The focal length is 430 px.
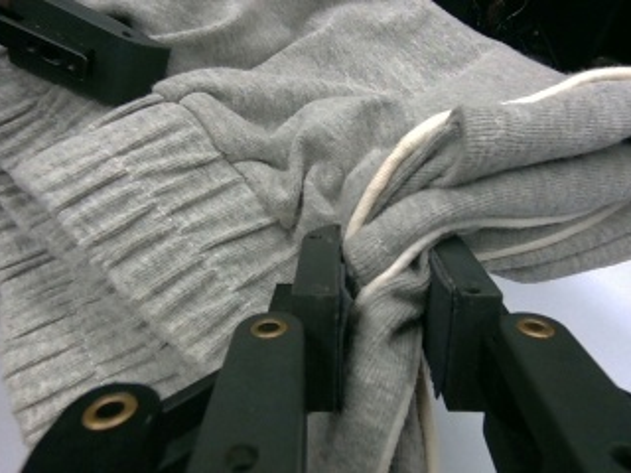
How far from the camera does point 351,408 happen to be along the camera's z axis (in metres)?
0.08

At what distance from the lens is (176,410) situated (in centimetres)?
6.5

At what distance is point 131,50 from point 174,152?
0.117ft

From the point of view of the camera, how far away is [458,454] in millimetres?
170

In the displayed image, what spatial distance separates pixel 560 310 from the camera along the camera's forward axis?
241 mm

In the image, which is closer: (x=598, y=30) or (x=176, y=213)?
(x=176, y=213)

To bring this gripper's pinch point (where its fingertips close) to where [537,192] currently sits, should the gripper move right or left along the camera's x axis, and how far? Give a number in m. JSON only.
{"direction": "right", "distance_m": 0.023}

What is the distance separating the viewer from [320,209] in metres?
0.09

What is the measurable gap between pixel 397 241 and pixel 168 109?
0.07 meters

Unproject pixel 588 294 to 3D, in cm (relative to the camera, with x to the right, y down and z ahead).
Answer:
(16.5, 3.5, 24.8)

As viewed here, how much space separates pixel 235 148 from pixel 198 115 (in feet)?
0.04

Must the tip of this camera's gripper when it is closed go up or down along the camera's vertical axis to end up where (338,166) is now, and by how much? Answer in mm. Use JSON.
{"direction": "up", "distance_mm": 22}

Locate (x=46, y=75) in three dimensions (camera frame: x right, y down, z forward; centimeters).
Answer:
(-7.7, -4.6, 12.7)

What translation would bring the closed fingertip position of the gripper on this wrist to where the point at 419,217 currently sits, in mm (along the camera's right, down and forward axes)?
(2, -10, -37)

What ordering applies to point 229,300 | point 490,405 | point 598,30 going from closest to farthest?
point 490,405, point 229,300, point 598,30

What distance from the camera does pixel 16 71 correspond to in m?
0.13

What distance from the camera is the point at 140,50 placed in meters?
0.11

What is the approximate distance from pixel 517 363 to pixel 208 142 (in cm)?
8.1

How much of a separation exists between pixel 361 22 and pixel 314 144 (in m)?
0.06

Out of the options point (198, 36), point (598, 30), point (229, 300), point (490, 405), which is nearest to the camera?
point (490, 405)

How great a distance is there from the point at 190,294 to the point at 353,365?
0.119ft

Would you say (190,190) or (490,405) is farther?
(190,190)

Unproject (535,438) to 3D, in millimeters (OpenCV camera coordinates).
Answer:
(27, 25, 52)

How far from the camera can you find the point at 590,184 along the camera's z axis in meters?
0.07

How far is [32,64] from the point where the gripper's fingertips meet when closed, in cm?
11.6

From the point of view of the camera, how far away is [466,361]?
0.07m

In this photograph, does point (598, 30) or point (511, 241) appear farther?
point (598, 30)
